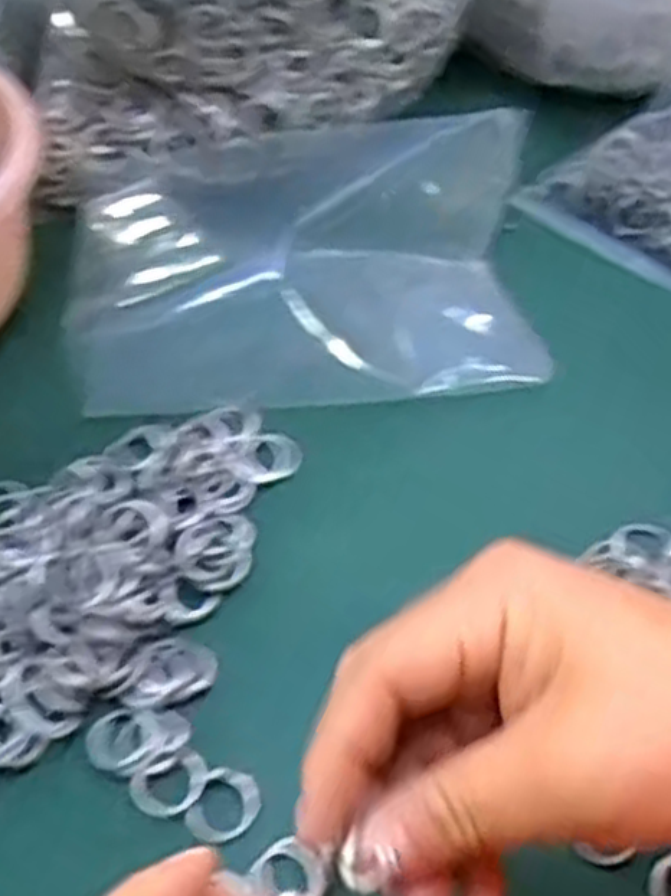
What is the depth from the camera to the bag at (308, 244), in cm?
45.0
